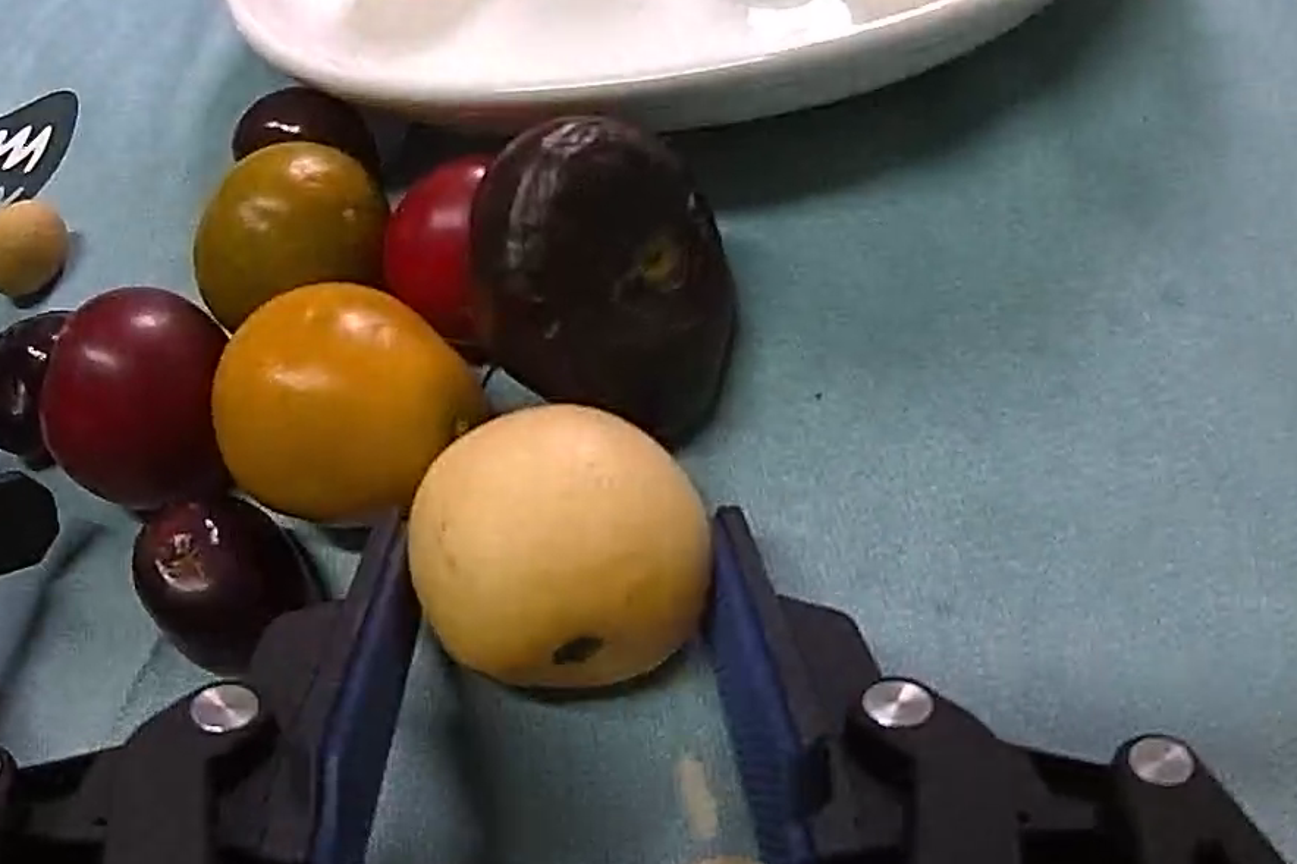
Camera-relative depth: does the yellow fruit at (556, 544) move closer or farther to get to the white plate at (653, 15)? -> farther
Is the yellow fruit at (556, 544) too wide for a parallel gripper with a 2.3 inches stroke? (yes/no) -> no
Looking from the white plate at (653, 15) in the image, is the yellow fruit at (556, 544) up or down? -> down
